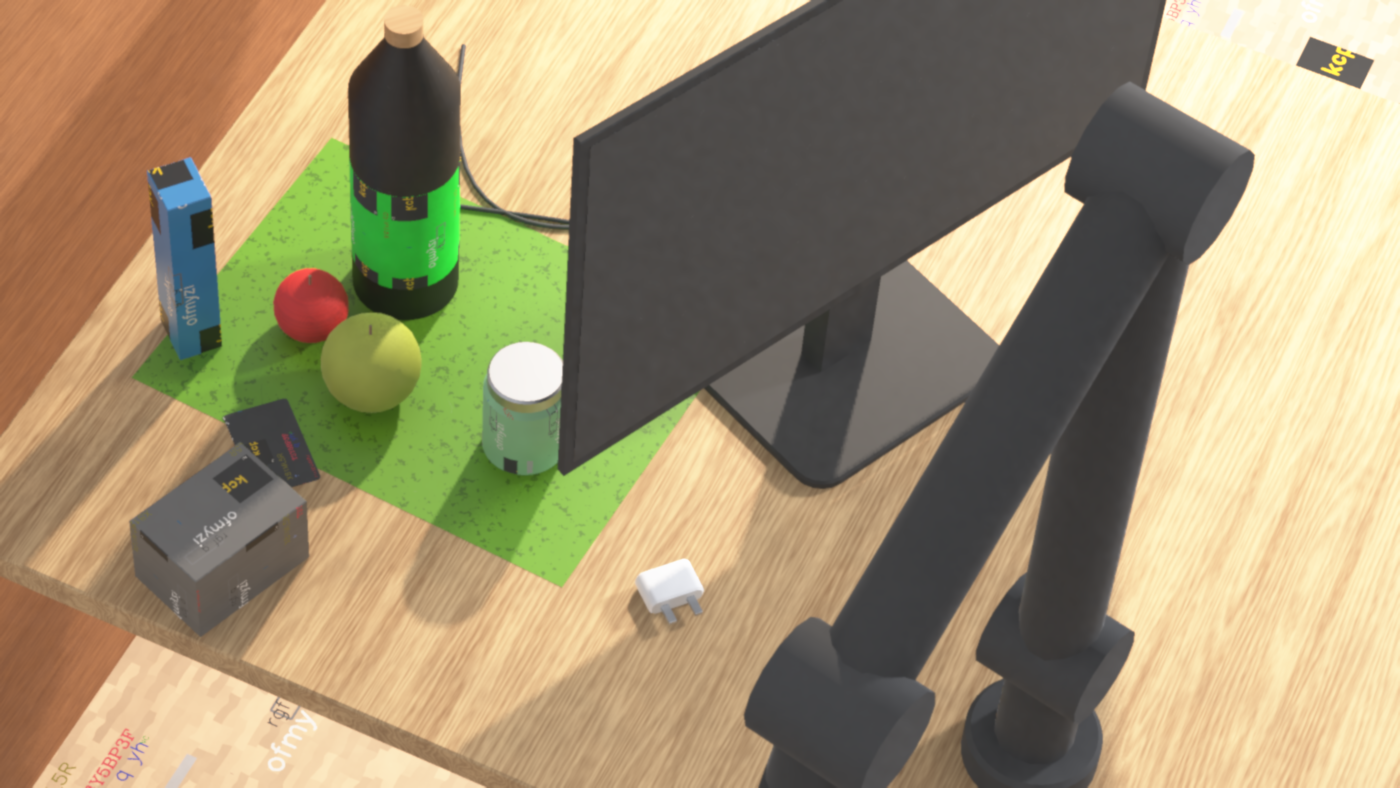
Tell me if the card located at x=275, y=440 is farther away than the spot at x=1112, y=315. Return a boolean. true
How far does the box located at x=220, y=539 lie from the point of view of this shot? about 2.76 m
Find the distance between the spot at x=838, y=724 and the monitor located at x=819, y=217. about 0.69 m
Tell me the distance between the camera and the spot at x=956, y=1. about 2.70 m
